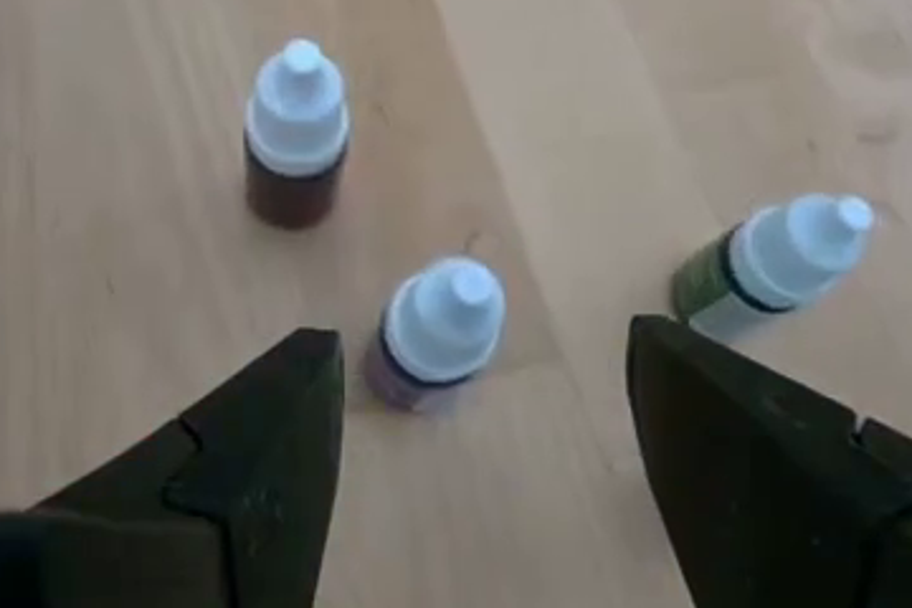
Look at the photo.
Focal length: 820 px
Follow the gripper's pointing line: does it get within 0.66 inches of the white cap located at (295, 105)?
Nope.
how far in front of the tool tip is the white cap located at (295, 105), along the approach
Approx. 1.2 inches.
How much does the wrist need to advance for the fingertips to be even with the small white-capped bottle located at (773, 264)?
Approx. 1.3 inches.
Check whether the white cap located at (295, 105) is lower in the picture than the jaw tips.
Nope.
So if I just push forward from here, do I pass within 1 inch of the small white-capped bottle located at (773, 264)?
Nope.
